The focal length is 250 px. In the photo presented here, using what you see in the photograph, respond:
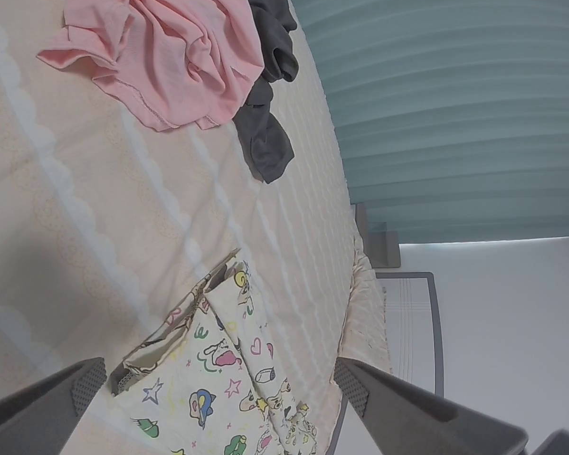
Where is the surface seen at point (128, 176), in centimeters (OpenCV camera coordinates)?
(-11.9, -4.2, 16.4)

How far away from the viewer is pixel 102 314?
0.13m

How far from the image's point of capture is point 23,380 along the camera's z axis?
0.07 metres

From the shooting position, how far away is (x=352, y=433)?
0.86 metres

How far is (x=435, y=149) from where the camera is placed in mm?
1369

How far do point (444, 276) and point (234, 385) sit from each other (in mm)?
1636

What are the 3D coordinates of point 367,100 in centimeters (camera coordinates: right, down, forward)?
(48.1, -69.0, 130.4)

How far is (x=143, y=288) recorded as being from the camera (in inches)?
6.54

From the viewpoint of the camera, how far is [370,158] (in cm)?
151.2

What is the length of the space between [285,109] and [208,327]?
480mm

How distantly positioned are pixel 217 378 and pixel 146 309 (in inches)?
4.67

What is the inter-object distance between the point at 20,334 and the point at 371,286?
125.4 centimetres

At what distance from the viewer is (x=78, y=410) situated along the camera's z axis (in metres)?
0.05

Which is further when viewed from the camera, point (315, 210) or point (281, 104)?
point (315, 210)

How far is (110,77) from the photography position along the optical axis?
0.475 ft

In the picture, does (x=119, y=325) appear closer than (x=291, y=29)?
Yes

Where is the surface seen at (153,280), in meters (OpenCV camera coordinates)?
(-0.104, 0.043, 0.176)

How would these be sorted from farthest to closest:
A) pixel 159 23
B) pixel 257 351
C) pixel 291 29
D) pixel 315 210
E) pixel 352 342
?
pixel 352 342 → pixel 315 210 → pixel 291 29 → pixel 257 351 → pixel 159 23

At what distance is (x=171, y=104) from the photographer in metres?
0.19

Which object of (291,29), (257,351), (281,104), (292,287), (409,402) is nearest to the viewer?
(409,402)

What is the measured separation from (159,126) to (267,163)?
17.8cm

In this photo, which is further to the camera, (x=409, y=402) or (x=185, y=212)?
(x=185, y=212)

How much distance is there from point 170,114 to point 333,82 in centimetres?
134.0
